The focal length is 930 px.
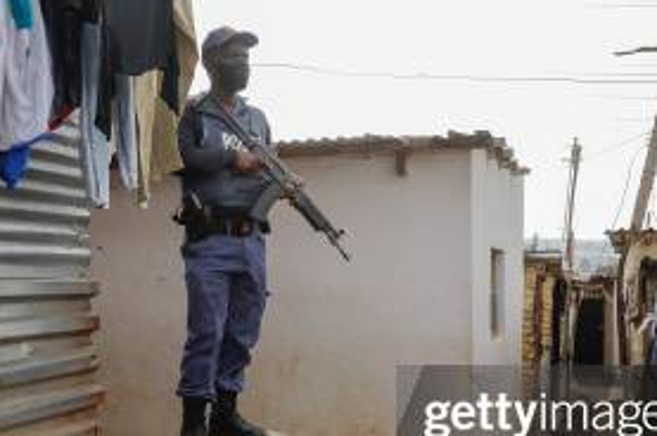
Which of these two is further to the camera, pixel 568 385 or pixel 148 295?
pixel 568 385

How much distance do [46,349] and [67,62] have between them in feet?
5.60

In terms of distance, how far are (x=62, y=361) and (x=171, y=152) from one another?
138cm

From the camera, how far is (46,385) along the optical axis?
498cm

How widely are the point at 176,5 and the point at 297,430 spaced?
15.8 ft

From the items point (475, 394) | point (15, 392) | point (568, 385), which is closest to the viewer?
point (15, 392)

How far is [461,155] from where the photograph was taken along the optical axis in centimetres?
838

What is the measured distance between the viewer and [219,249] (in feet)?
17.1

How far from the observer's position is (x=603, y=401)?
13087 millimetres

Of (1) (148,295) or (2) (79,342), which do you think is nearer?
(2) (79,342)

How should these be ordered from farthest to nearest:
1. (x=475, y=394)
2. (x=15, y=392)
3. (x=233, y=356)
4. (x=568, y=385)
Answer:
(x=568, y=385)
(x=475, y=394)
(x=233, y=356)
(x=15, y=392)

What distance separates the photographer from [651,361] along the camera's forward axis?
964cm

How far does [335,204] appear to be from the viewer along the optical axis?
8657mm

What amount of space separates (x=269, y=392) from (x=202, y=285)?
11.9 feet

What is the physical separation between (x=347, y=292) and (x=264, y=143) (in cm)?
318

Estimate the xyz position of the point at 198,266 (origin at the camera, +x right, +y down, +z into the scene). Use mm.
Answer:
(-743, 278, 5220)

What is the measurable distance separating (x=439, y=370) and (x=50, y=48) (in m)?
5.30

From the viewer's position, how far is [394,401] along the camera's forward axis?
8301 millimetres

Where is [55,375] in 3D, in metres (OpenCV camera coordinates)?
(-1.51, 0.87, 5.02)

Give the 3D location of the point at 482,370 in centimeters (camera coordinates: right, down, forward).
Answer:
(141, 141, 858)

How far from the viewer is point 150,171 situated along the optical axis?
5.50 meters

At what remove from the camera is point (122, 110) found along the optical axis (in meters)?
4.74

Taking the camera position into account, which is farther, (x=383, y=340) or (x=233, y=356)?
(x=383, y=340)
